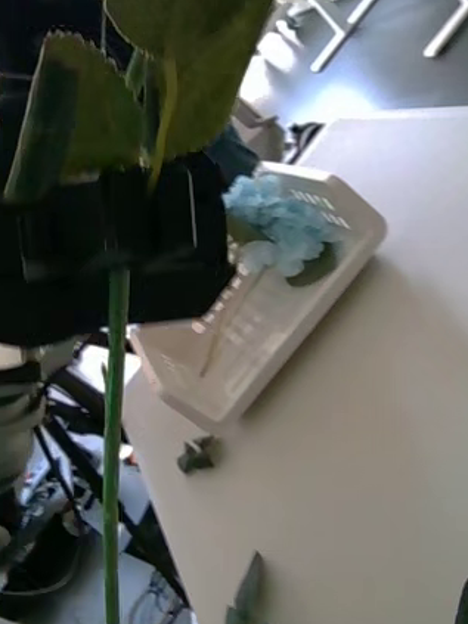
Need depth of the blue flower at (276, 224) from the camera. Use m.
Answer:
0.833 metres
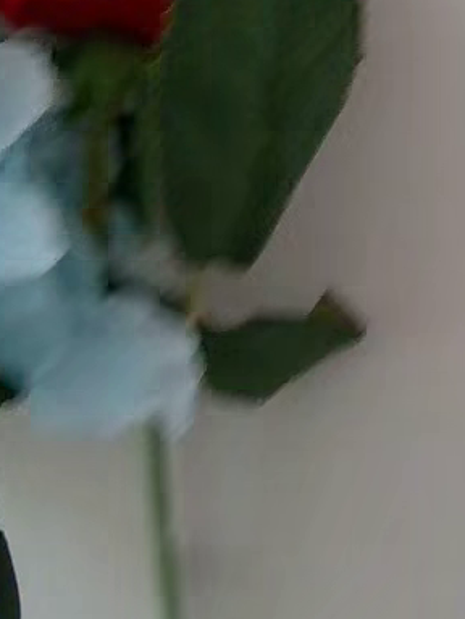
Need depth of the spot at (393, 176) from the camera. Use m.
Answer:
0.162 metres
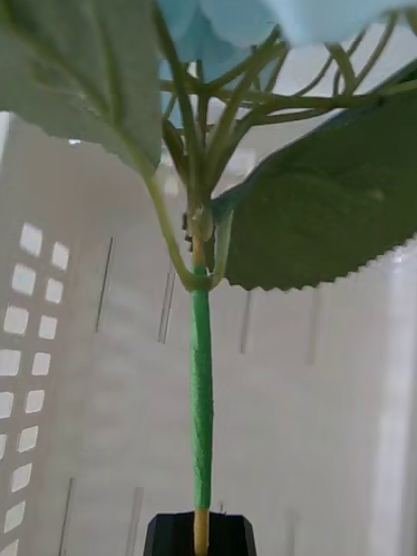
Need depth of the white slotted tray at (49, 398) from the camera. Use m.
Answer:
0.298 metres
